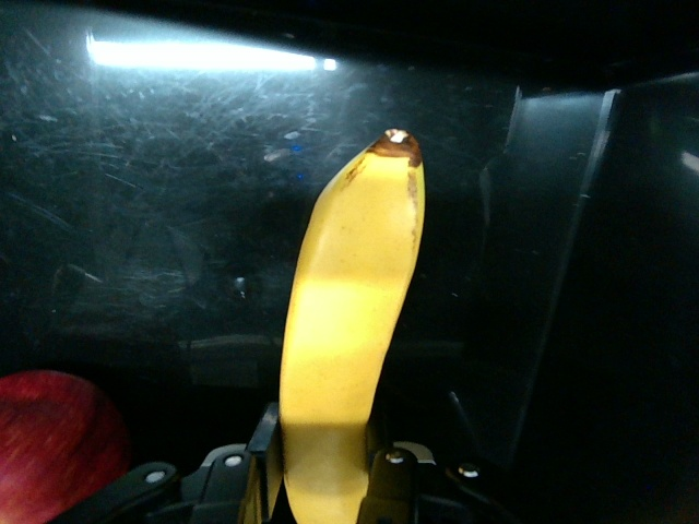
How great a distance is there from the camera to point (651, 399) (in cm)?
16.6

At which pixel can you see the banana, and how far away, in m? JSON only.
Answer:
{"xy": [350, 317], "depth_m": 0.130}

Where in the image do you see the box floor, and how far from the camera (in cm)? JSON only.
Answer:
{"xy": [164, 218], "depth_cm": 17.5}

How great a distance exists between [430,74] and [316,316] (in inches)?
4.26

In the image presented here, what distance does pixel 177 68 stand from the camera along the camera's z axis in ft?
0.519

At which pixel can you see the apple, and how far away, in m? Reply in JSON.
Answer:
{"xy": [49, 453], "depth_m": 0.150}

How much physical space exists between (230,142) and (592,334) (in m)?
0.177

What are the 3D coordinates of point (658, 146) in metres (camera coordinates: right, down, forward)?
(0.119, -0.047, 0.163)

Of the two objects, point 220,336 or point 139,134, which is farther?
point 220,336

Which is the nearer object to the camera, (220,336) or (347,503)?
(347,503)

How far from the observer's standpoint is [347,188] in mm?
121

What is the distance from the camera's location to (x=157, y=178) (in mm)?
170

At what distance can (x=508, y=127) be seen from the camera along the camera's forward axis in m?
0.179

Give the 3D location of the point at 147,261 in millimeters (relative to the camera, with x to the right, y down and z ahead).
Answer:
(-87, -2, 180)

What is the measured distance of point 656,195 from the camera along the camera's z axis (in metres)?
0.163

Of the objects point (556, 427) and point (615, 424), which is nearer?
point (615, 424)

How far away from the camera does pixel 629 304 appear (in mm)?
174

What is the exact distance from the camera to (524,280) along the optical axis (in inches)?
7.92

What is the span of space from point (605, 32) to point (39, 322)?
25.4 centimetres

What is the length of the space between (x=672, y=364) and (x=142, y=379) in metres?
0.223
